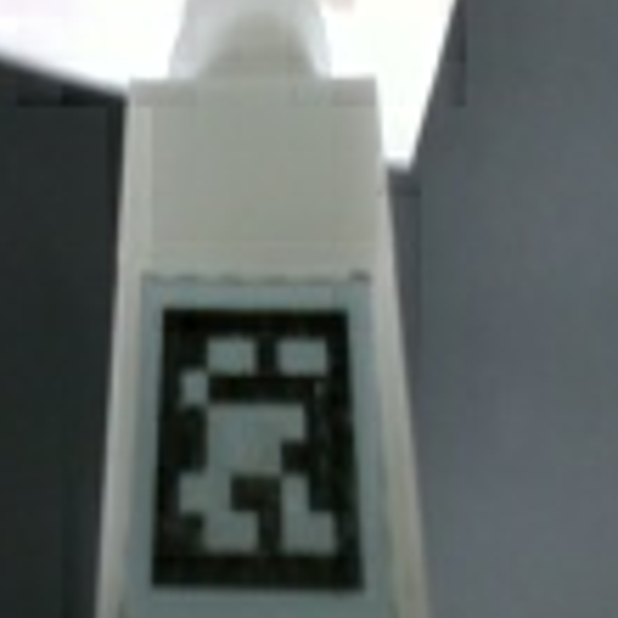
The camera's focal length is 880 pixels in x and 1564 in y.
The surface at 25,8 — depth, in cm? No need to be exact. approx. 19 centimeters
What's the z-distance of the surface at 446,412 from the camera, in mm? approx. 290 millimeters
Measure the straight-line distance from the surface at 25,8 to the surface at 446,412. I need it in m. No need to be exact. approx. 0.16 meters
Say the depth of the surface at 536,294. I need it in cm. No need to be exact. approx. 27 centimeters
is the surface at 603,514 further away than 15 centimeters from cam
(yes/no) yes
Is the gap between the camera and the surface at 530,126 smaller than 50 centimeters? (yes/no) yes
